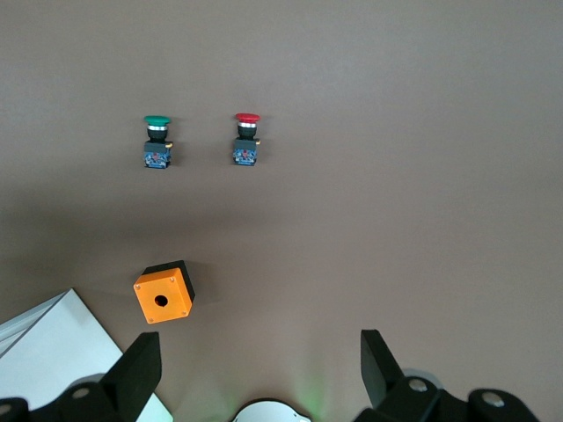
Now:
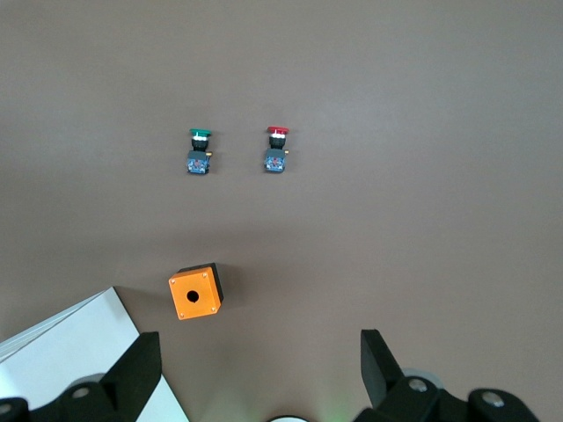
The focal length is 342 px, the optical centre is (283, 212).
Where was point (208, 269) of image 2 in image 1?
[177, 271]
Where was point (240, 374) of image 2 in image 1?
[216, 366]
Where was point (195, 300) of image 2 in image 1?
[164, 304]
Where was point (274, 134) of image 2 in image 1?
[242, 123]
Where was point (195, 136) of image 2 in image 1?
[152, 126]
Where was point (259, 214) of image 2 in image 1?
[229, 210]
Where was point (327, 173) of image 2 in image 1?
[303, 164]
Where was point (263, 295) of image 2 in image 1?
[236, 291]
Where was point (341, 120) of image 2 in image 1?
[320, 105]
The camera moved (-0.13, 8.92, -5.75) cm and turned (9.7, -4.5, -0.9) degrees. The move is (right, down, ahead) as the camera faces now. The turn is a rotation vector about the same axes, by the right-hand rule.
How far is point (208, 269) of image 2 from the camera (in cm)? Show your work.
In image 1: (177, 271)
Lens distortion: small
With the camera's turn undone = (177, 271) rotated by (-9.7, 4.5, 0.9) degrees = (200, 330)
Disparity in y = 330 - 269 = 61 px
Pixels from centre = 330 - 212 = 118 px
Depth = (focal length × move down - pixels from centre × move ahead) / disparity = (342 × 8.92 - 118 × (-5.75)) / 61 = (3050.64 - (-678.5)) / 61 = 3729.14 / 61 = 61.1 cm
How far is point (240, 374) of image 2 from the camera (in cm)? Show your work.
In image 1: (216, 366)
Lens distortion: small
With the camera's turn undone = (216, 366) rotated by (-9.7, 4.5, 0.9) degrees = (235, 438)
Disparity in y = 438 - 374 = 64 px
Pixels from centre = 438 - 212 = 226 px
Depth = (focal length × move down - pixels from centre × move ahead) / disparity = (342 × 8.92 - 226 × (-5.75)) / 64 = (3050.64 - (-1299.5)) / 64 = 4350.14 / 64 = 68.0 cm
